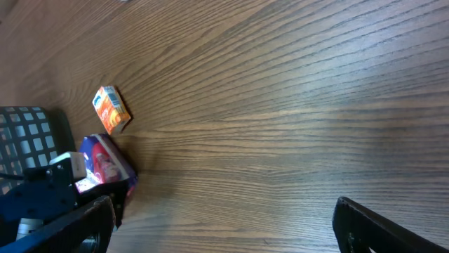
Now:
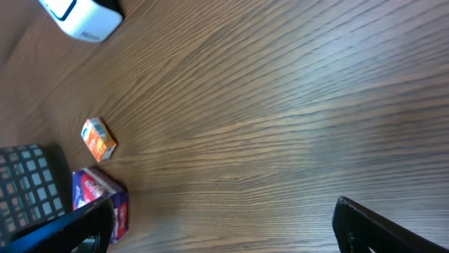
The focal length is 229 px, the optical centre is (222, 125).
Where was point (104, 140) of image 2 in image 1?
[119, 111]
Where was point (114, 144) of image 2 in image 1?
[128, 117]
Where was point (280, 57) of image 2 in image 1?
[349, 42]
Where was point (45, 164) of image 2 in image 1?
[48, 130]
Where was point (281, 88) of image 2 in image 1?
[344, 77]
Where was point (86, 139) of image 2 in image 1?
[98, 108]
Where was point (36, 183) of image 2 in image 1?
[37, 149]
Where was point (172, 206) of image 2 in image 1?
[187, 191]
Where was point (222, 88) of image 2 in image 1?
[269, 70]
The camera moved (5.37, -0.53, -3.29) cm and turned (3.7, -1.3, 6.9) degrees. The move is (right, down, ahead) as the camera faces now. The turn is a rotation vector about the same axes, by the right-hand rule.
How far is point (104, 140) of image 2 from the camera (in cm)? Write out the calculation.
Same point in image 1: (119, 111)
Lens distortion: small
With the camera's turn undone = (119, 111) rotated by (-3.7, 1.3, -6.9) degrees = (125, 138)
Disparity in x = 125 − 104 = 21 px
Pixels from centre = 125 − 222 = -97 px
Depth = (focal length × move right − pixels from centre × move ahead) ÷ disparity = (229 × 5.37 − (-97) × (-3.29)) ÷ 21 = (1229.73 − 319.13) ÷ 21 = 910.6 ÷ 21 = 43.4 cm
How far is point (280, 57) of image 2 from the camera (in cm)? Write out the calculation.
Same point in image 1: (349, 42)
Lens distortion: small
With the camera's turn undone = (349, 42) rotated by (-3.7, 1.3, -6.9) degrees = (343, 43)
Disparity in x = 343 − 280 = 63 px
Pixels from centre = 343 − 222 = 121 px
Depth = (focal length × move right − pixels from centre × move ahead) ÷ disparity = (229 × 5.37 − 121 × (-3.29)) ÷ 63 = (1229.73 − (-398.09)) ÷ 63 = 1627.82 ÷ 63 = 25.8 cm
